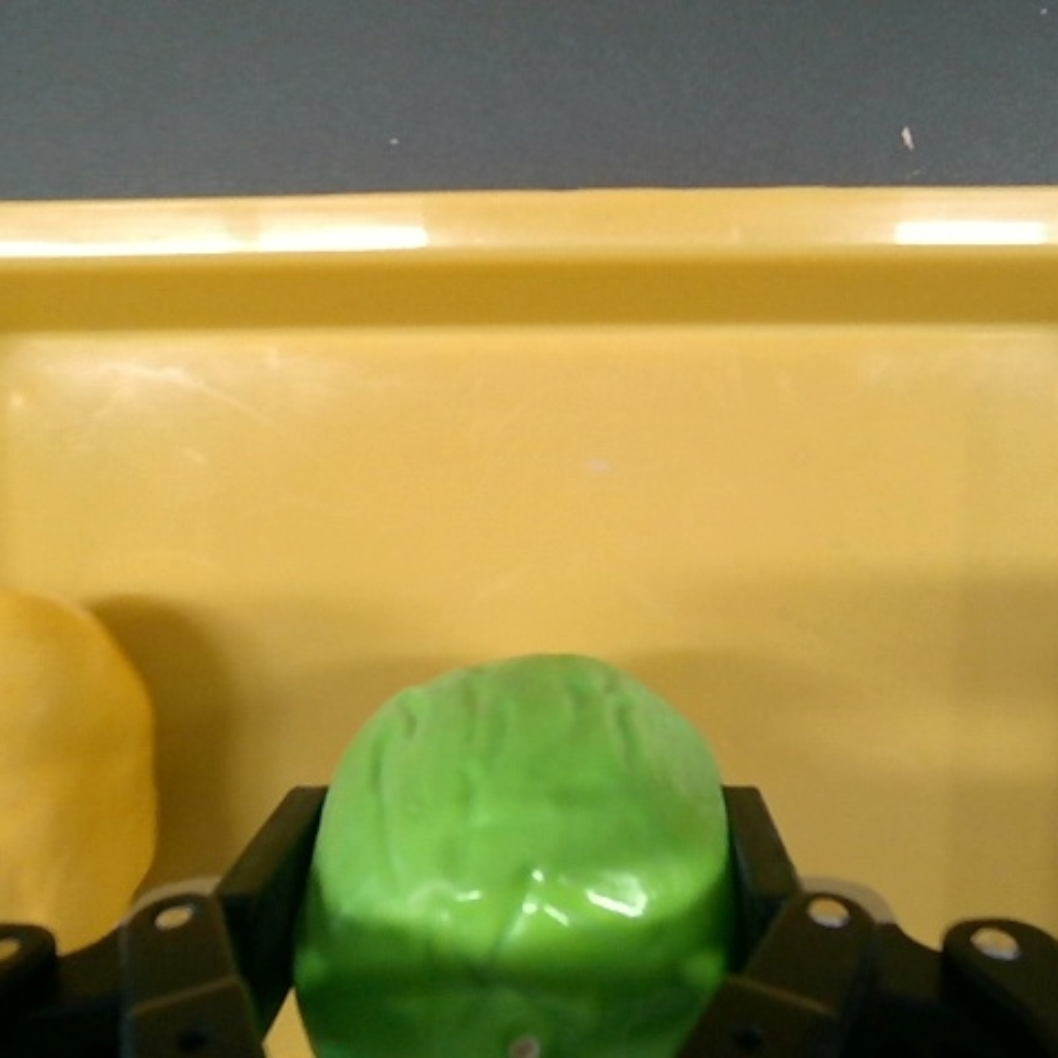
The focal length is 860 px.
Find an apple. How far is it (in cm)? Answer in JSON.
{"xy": [514, 851], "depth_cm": 11.5}
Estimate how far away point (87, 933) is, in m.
0.178
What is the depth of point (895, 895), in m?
0.215
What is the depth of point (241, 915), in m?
0.118
